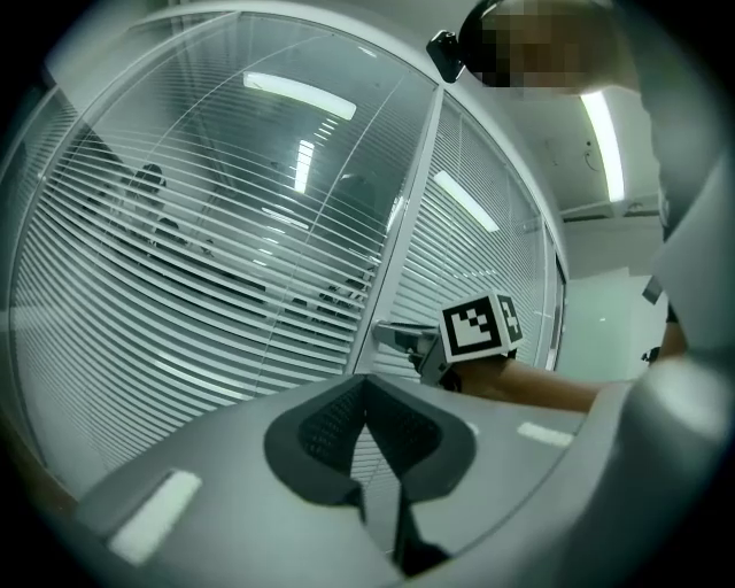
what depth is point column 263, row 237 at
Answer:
26.9 centimetres
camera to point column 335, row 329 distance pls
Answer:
32.1 centimetres
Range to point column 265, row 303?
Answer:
27.0 centimetres
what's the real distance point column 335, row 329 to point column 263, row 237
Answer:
21.2 centimetres
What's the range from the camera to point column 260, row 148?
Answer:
25.4 centimetres
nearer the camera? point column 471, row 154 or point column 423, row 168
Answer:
point column 423, row 168
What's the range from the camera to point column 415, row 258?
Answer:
40.8 centimetres
